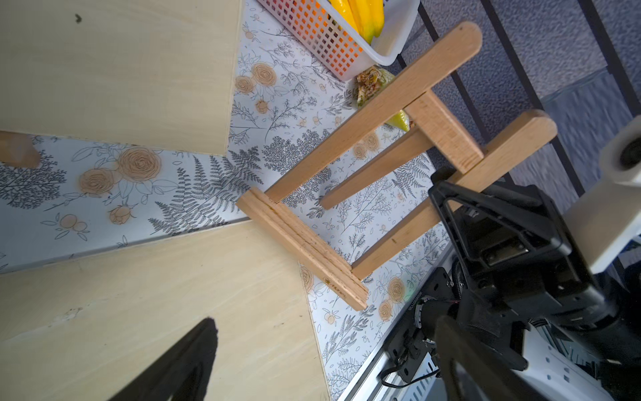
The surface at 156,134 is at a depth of 215 millimetres.
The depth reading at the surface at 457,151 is 161 millimetres.
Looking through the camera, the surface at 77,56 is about 156 millimetres away.
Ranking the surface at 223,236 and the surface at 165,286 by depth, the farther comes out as the surface at 223,236.
